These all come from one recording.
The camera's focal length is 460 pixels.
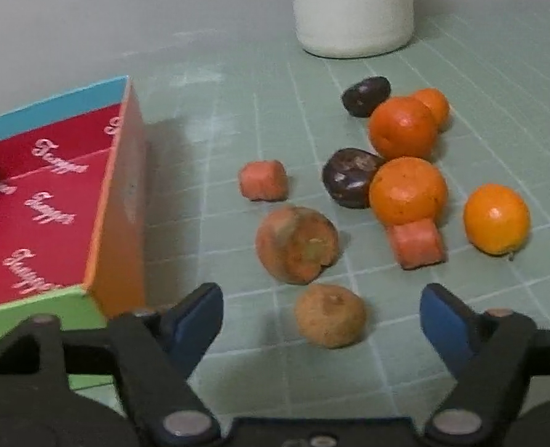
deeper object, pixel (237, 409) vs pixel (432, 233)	pixel (432, 233)
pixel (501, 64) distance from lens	369 millimetres
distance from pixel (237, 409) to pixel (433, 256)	106 millimetres
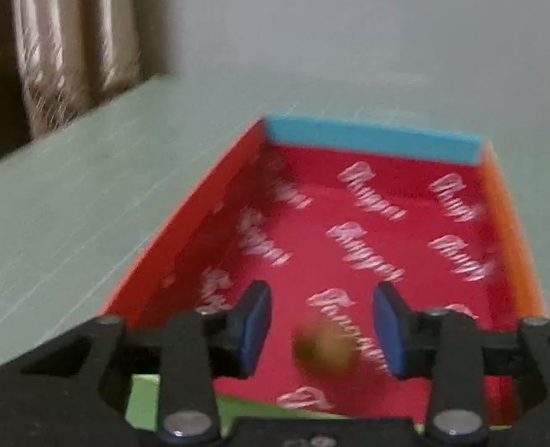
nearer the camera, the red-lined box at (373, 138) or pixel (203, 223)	pixel (203, 223)
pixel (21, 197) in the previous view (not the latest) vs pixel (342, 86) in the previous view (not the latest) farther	pixel (342, 86) in the previous view (not the latest)
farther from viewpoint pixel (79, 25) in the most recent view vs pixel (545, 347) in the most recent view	pixel (79, 25) in the most recent view
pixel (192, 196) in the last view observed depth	239 millimetres
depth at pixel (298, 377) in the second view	206 millimetres
